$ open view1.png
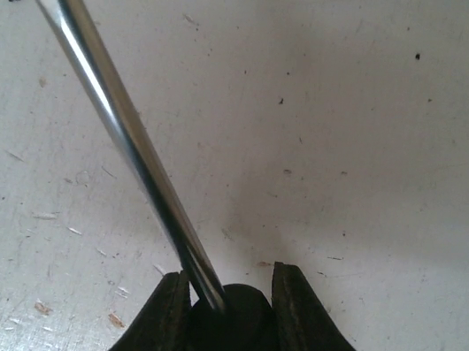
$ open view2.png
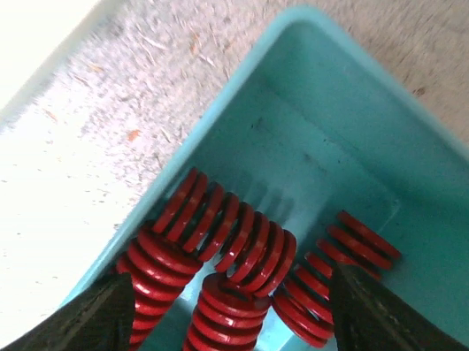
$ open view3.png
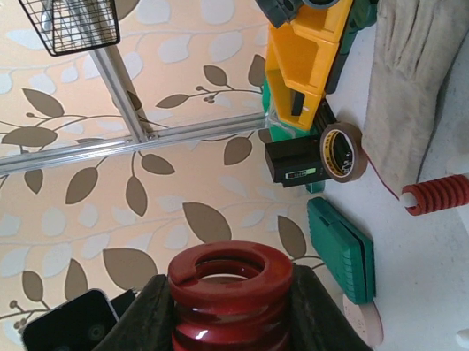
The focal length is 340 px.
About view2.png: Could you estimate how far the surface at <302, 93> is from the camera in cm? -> The depth is 13.1 cm.
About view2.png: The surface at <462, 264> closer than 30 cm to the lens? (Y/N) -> Y
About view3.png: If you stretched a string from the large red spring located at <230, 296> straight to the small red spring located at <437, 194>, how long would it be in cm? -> Best guess: 30.2 cm.
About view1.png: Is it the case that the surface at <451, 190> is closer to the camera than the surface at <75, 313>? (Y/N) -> N
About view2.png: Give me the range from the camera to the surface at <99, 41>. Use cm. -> Roughly 13.9 cm from the viewpoint.
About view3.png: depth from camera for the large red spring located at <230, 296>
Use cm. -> Estimated at 7.3 cm.
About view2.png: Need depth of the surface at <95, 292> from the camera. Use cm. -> Maybe 7.5 cm.
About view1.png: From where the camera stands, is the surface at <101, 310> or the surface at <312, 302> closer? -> Closer: the surface at <312, 302>
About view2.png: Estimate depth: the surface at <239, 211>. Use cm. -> Estimated at 13.2 cm.
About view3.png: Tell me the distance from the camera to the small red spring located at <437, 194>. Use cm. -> Estimated at 31.3 cm.
